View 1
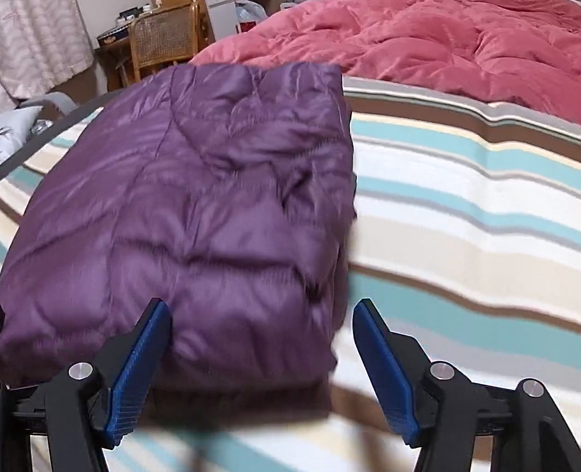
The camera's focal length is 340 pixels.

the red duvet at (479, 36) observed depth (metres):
0.59
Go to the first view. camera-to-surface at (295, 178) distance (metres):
0.16
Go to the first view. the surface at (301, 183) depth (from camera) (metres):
0.16
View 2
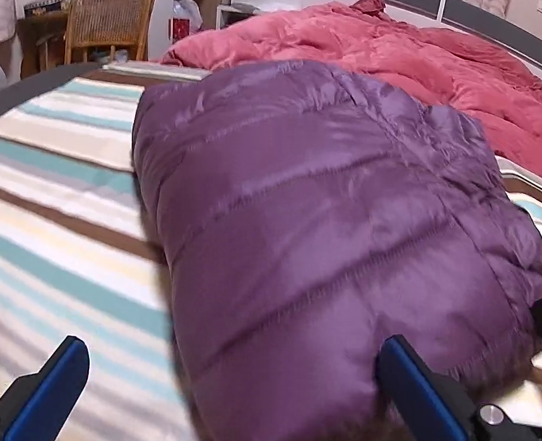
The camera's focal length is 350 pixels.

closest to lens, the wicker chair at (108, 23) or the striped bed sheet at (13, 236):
striped bed sheet
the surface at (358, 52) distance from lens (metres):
0.86
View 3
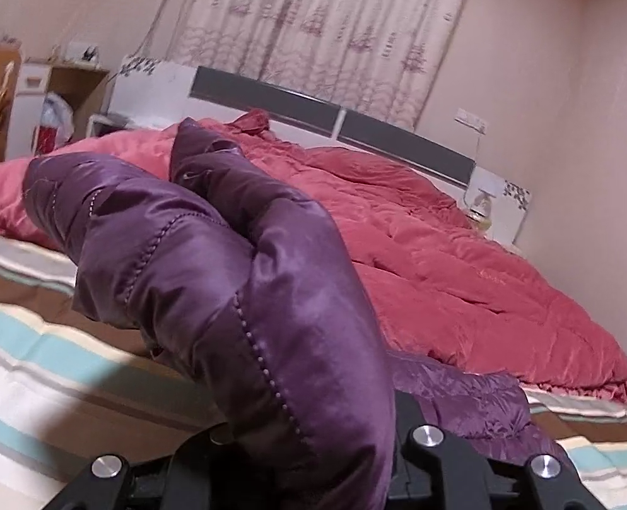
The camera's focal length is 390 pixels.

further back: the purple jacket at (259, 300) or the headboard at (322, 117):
headboard
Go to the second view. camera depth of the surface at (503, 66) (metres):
1.56
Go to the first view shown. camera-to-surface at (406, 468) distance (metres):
0.12
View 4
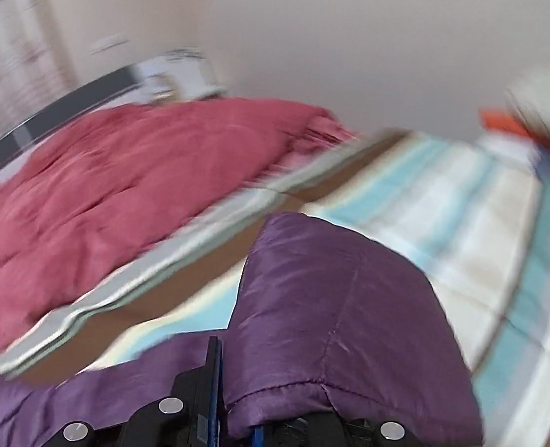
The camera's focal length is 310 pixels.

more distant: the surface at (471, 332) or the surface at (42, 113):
surface at (42, 113)
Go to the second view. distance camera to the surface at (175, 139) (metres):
0.26
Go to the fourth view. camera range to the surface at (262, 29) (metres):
1.43
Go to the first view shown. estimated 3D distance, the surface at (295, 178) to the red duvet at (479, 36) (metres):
0.75
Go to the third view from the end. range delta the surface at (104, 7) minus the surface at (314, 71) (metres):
0.87
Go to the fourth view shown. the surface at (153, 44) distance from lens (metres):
1.87
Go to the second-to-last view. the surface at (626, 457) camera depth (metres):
0.33
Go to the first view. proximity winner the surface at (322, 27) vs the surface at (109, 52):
surface at (322, 27)
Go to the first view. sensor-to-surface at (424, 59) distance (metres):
0.51
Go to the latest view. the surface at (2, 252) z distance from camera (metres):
0.42
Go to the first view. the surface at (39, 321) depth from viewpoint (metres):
0.12
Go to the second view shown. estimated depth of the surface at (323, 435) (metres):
0.11
